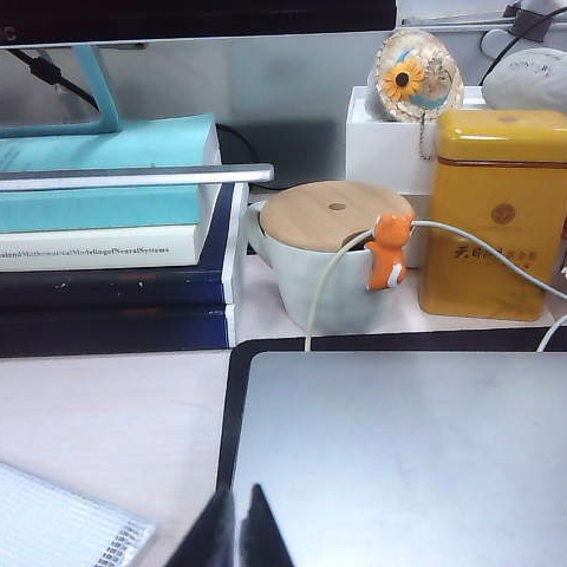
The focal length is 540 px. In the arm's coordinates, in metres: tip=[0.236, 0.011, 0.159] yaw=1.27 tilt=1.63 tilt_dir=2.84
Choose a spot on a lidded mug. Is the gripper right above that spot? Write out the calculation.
Lidded mug: at (347, 298)
Where the gripper would land: below the picture
Offset right in the picture ~ 0.034 m
Offset up in the picture ~ 0.234 m
Picture right, in the arm's axes = (cos(yaw), sin(yaw)) = (cos(1.27), sin(1.27)) = (0.296, 0.955)
Picture up, in the arm's axes = (-sin(yaw), cos(yaw)) = (-0.955, 0.296)
Move = offset right * picture right + offset up * picture up = 0.034 * (0.296, 0.955) + 0.234 * (-0.955, 0.296) = (-0.213, 0.102) m
New position = tip + move = (0.236, 0.011) + (-0.213, 0.102) = (0.023, 0.113) m
Length of the move = sqrt((-0.213)**2 + 0.102**2) = 0.236 m
Lined up (within 0.02 m)? 0.236 >= 0.02, so no
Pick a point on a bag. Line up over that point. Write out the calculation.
Bag: at (5, 508)
Where the gripper would land: below the picture
Offset right in the picture ~ -0.139 m
Offset up in the picture ~ 0.109 m
Picture right, in the arm's axes = (cos(yaw), sin(yaw)) = (cos(1.27), sin(1.27)) = (0.296, 0.955)
Picture up, in the arm's axes = (-sin(yaw), cos(yaw)) = (-0.955, 0.296)
Move = offset right * picture right + offset up * picture up = -0.139 * (0.296, 0.955) + 0.109 * (-0.955, 0.296) = (-0.145, -0.100) m
New position = tip + move = (0.236, 0.011) + (-0.145, -0.100) = (0.091, -0.089) m
Length of the move = sqrt((-0.145)**2 + (-0.100)**2) = 0.176 m
Lined up to begin with (within 0.02 m)? 0.176 >= 0.02, so no
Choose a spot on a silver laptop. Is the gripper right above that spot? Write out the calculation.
Silver laptop: at (442, 449)
Where the gripper would land: below the picture
Offset right in the picture ~ 0.071 m
Offset up in the picture ~ 0.120 m
Picture right, in the arm's axes = (cos(yaw), sin(yaw)) = (cos(1.27), sin(1.27)) = (0.296, 0.955)
Picture up, in the arm's axes = (-sin(yaw), cos(yaw)) = (-0.955, 0.296)
Move = offset right * picture right + offset up * picture up = 0.071 * (0.296, 0.955) + 0.120 * (-0.955, 0.296) = (-0.094, 0.103) m
New position = tip + move = (0.236, 0.011) + (-0.094, 0.103) = (0.142, 0.114) m
Length of the move = sqrt((-0.094)**2 + 0.103**2) = 0.139 m
Lined up (within 0.02 m)? 0.139 >= 0.02, so no
